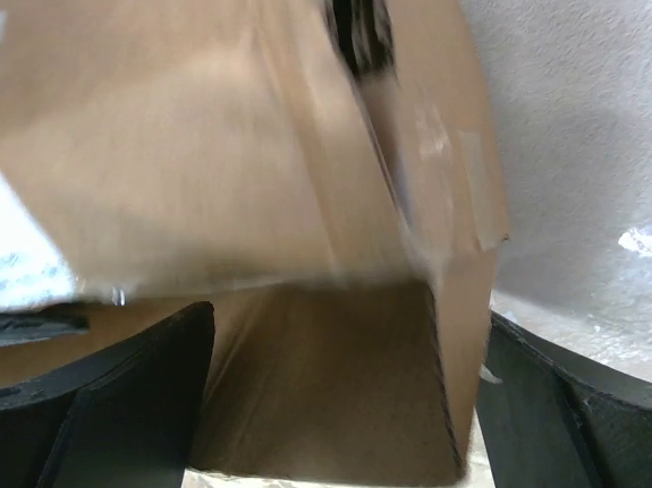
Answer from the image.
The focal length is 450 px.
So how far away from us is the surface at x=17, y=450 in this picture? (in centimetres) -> From where the picture was taken, the surface at x=17, y=450 is about 6.0 cm away.
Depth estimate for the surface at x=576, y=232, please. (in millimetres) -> Seen from the camera, the surface at x=576, y=232 lies at a depth of 138 mm.
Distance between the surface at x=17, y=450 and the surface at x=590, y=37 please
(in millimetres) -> The straight-line distance between the surface at x=17, y=450 and the surface at x=590, y=37 is 149 mm.
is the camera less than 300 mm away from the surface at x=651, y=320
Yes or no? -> Yes.
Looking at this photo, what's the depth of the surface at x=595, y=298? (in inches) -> The depth of the surface at x=595, y=298 is 5.7 in.
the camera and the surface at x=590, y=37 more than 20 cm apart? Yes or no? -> No.
